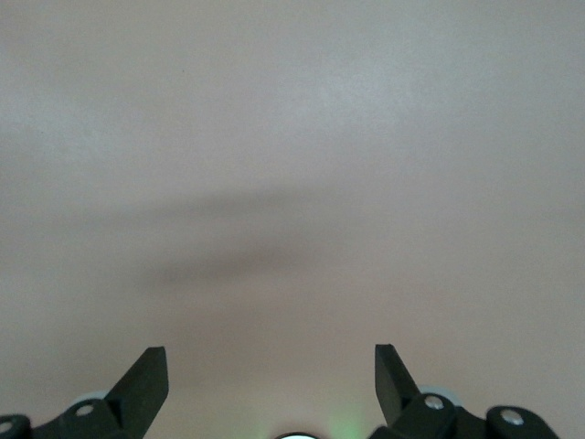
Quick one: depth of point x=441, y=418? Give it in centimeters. 9.7
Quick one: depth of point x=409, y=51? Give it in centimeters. 52.0
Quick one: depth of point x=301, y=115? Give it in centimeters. 54.5
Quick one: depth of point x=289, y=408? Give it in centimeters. 66.6
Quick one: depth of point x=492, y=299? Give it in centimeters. 60.7
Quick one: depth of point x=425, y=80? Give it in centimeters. 52.9
